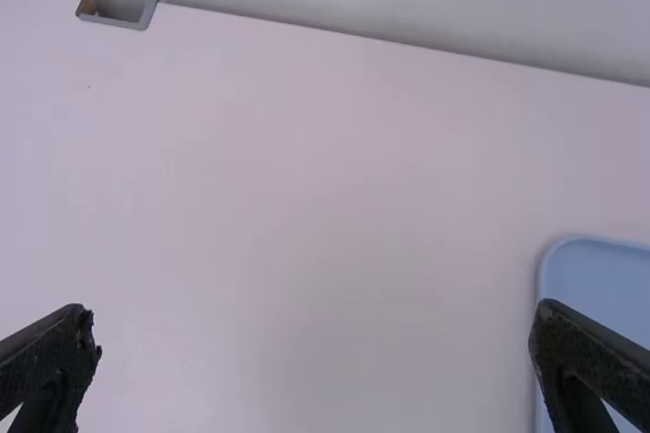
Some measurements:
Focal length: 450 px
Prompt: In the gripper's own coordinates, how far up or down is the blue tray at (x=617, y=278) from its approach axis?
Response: 13.1 cm down

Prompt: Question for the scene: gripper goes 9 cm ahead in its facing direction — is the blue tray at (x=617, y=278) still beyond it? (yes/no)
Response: yes

